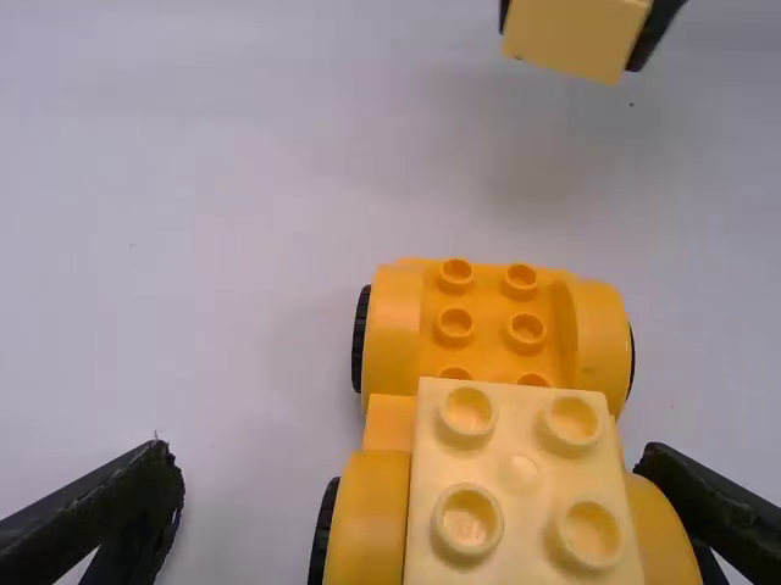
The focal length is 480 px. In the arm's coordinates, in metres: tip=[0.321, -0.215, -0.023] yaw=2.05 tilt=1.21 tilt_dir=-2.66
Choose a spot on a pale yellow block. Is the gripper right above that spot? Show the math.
Pale yellow block: at (519, 475)
Where the gripper would land: (403, 469)
Error right in the image ≈ 0.018 m
Error up in the image ≈ -0.011 m
Image right, in the arm's axes = (cos(yaw), sin(yaw)) = (cos(2.05), sin(2.05)) = (-0.461, 0.887)
Image up, in the arm's axes = (-sin(yaw), cos(yaw)) = (-0.887, -0.461)
Move = error right × image right + error up × image up = 0.018 × (-0.461, 0.887) + (-0.011) × (-0.887, -0.461) = (0.001, 0.021) m
New position = tip + move = (0.321, -0.215) + (0.001, 0.021) = (0.322, -0.194) m
Distance to move = √(0.001² + 0.021²) = 0.021 m
Lined up (within 0.02 m)? 0.021 ≥ 0.02, so no
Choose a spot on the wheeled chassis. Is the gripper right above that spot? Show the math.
Wheeled chassis: at (488, 323)
Where the gripper would land: (403, 469)
Error right in the image ≈ 0.021 m
Error up in the image ≈ 0.031 m
Image right, in the arm's axes = (cos(yaw), sin(yaw)) = (cos(2.05), sin(2.05)) = (-0.461, 0.887)
Image up, in the arm's axes = (-sin(yaw), cos(yaw)) = (-0.887, -0.461)
Move = error right × image right + error up × image up = 0.021 × (-0.461, 0.887) + 0.031 × (-0.887, -0.461) = (-0.037, 0.004) m
New position = tip + move = (0.321, -0.215) + (-0.037, 0.004) = (0.284, -0.211) m
Distance to move = √((-0.037)² + 0.004²) = 0.037 m
Lined up (within 0.02 m)? 0.037 ≥ 0.02, so no
